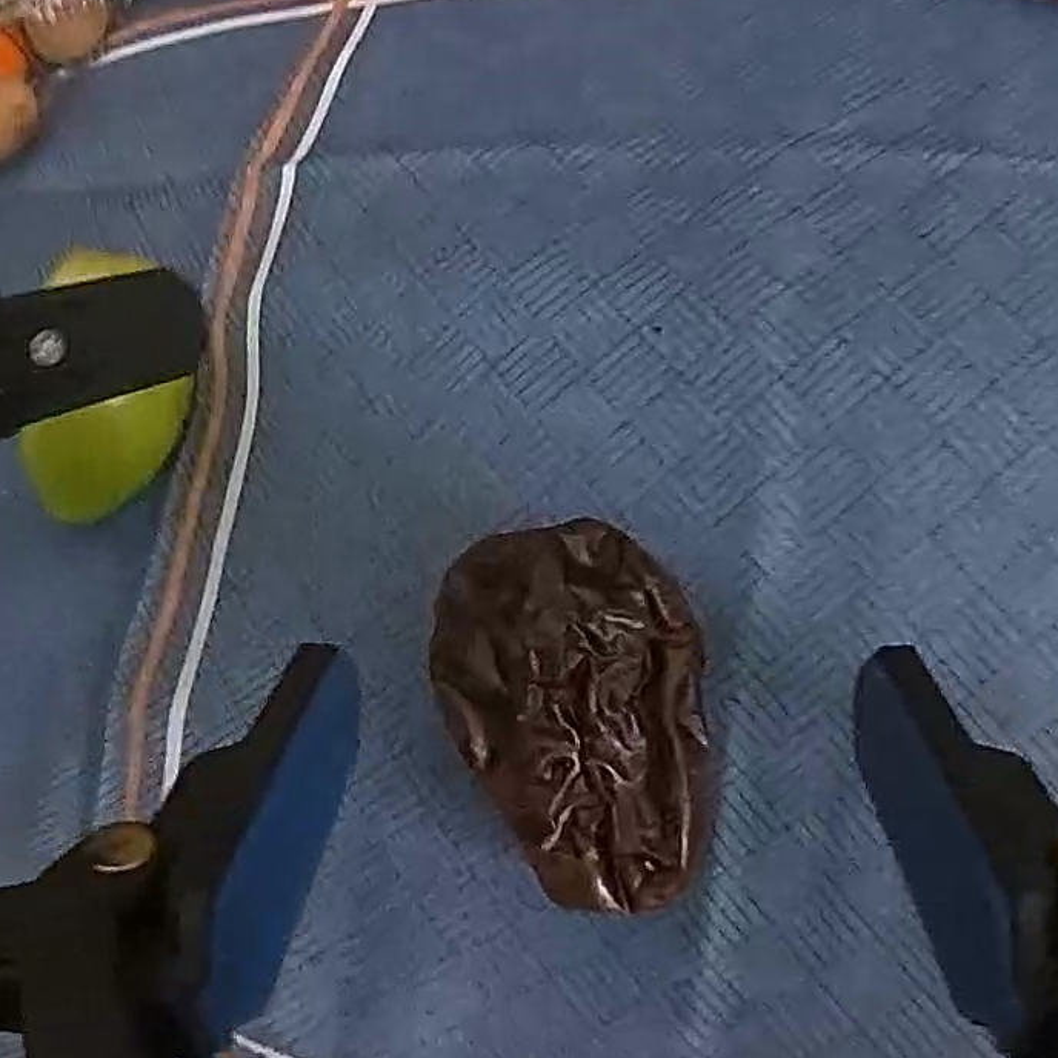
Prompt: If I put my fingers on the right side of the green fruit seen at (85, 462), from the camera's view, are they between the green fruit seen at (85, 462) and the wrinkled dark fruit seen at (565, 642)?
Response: Yes.

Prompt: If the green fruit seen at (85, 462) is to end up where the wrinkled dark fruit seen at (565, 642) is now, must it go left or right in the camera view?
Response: Right.

